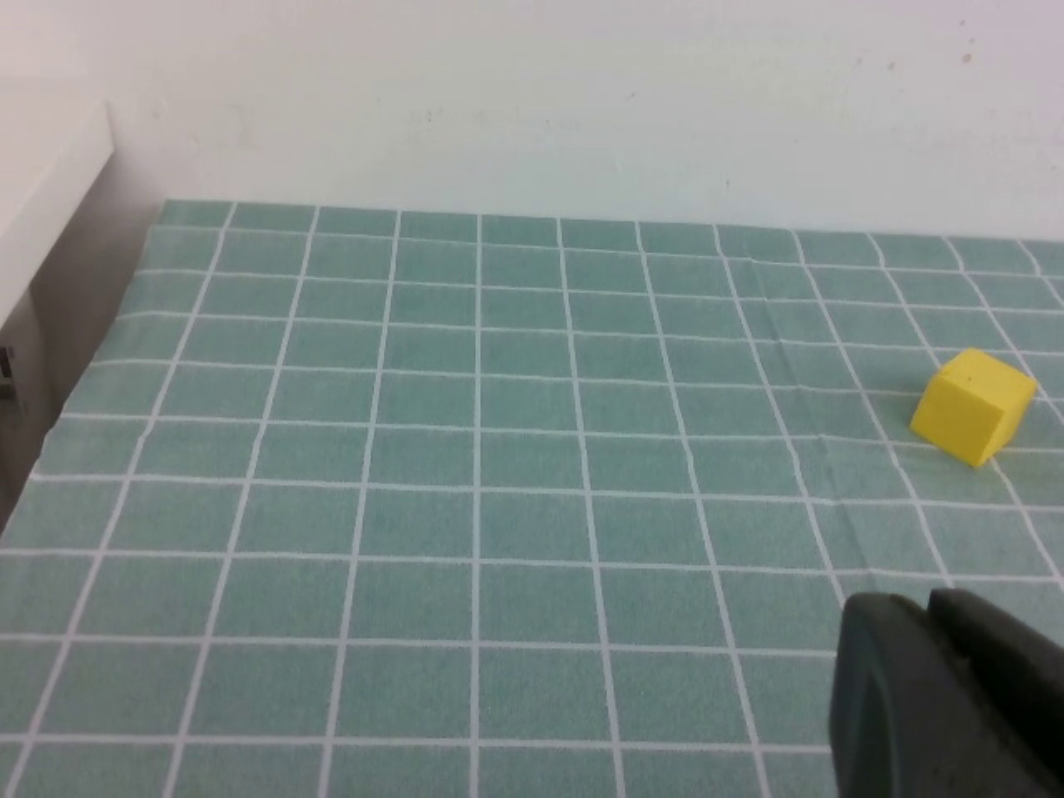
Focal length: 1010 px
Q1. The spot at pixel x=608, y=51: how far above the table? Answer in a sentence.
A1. It's 4.1 in up.

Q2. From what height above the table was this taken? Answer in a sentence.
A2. The camera is at 11.8 in.

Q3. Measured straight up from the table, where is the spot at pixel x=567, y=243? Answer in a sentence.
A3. Its height is 0.0 in.

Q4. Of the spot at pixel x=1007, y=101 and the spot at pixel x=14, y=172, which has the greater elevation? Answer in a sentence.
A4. The spot at pixel x=1007, y=101 is higher.

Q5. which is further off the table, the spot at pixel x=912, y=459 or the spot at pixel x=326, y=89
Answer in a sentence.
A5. The spot at pixel x=326, y=89 is higher.

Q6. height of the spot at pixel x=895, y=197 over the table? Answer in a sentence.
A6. It's 0.9 in up.

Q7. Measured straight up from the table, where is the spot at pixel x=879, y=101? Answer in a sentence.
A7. It's 3.3 in up.

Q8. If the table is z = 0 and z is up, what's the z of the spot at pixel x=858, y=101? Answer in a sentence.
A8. It's 3.2 in up.

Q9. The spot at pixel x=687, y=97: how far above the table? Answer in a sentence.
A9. It's 3.1 in up.

